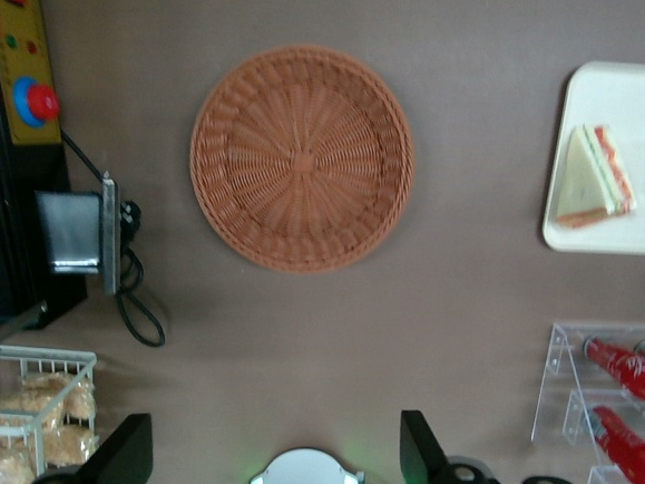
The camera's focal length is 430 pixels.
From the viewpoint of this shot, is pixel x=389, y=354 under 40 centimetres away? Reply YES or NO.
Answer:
NO
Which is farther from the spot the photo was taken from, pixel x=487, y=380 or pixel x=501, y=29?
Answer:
pixel x=487, y=380
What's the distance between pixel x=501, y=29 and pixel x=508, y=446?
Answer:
67 centimetres
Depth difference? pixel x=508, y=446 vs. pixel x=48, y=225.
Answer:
16 centimetres
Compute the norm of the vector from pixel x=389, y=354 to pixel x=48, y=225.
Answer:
52 centimetres
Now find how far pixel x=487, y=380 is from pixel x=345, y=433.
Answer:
25 centimetres
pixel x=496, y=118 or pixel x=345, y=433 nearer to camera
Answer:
pixel x=496, y=118
